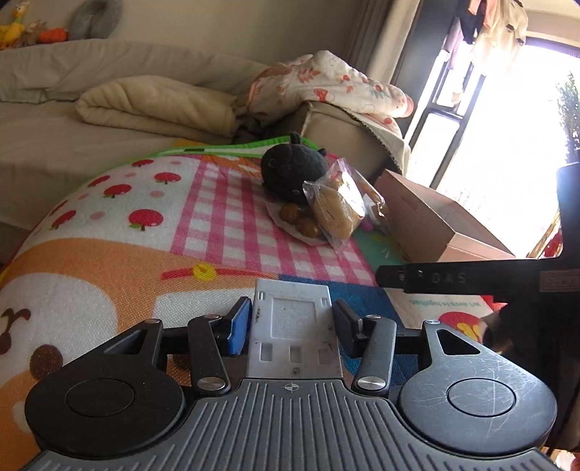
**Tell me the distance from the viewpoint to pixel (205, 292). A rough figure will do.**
About 7 in from the camera.

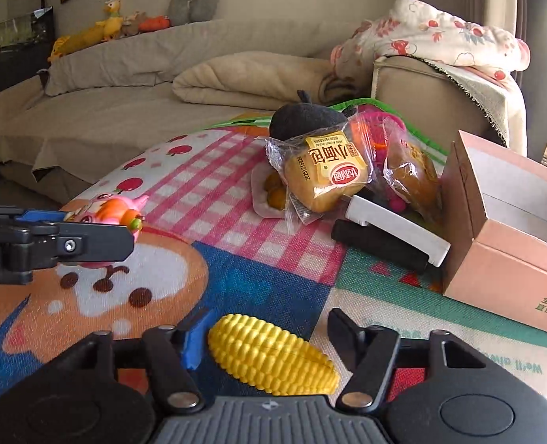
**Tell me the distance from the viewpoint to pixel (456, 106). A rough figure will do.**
About 14 in from the camera.

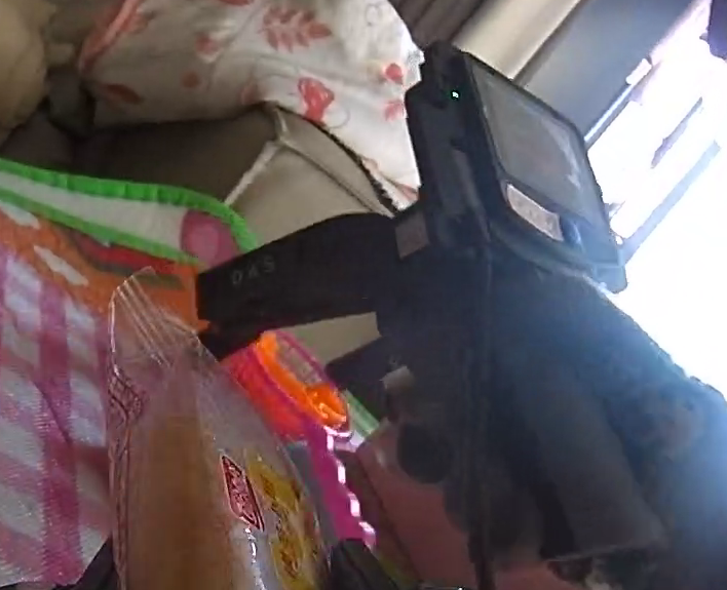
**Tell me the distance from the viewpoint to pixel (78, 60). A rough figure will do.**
About 23 in from the camera.

